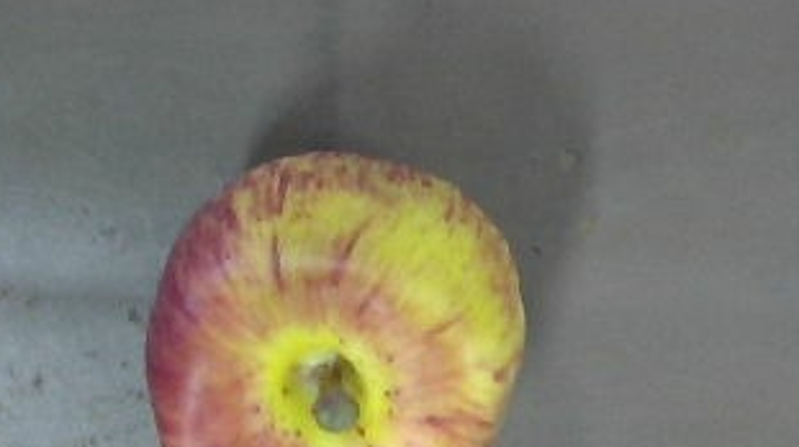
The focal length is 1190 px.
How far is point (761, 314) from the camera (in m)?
0.25
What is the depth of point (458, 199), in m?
0.21
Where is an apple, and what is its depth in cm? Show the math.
Location: (335, 317)
Edge pixels: (157, 300), (501, 414)
Size in the image = √((501 − 157)² + (414 − 300)²) = 362 px
Physical size ≈ 5.9 cm
Distance from the camera = focal length × physical size ÷ size in the image = 1190 × 5.9 ÷ 362 = 19.4 cm
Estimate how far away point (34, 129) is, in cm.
24.6
